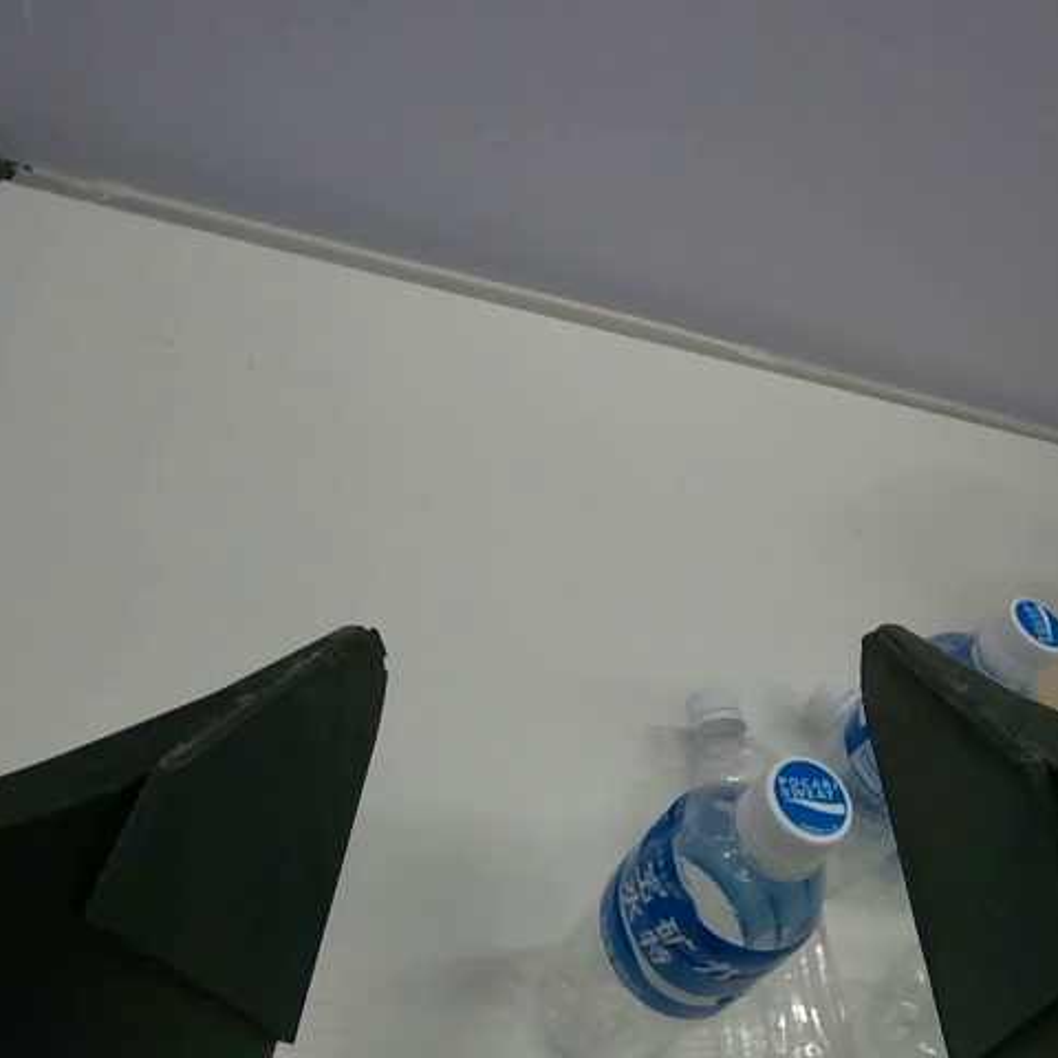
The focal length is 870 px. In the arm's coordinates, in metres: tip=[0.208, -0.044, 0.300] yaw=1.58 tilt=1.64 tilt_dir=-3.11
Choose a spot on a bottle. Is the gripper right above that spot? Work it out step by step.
Bottle: pixel (710, 902)
Spot straight below the gripper: (385, 1045)
Error right in the image ≈ 0.076 m
Error up in the image ≈ 0.011 m
Image right, in the arm's axes = (cos(yaw), sin(yaw)) = (cos(1.58), sin(1.58)) = (-0.009, 1.000)
Image up, in the arm's axes = (-sin(yaw), cos(yaw)) = (-1.000, -0.009)
Move = error right × image right + error up × image up = 0.076 × (-0.009, 1.000) + 0.011 × (-1.000, -0.009) = (-0.012, 0.076) m
New position = tip + move = (0.208, -0.044) + (-0.012, 0.076) = (0.196, 0.032) m
Distance to move = √((-0.012)² + 0.076²) = 0.077 m
Lined up (within 0.02 m)? 0.077 ≥ 0.02, so no
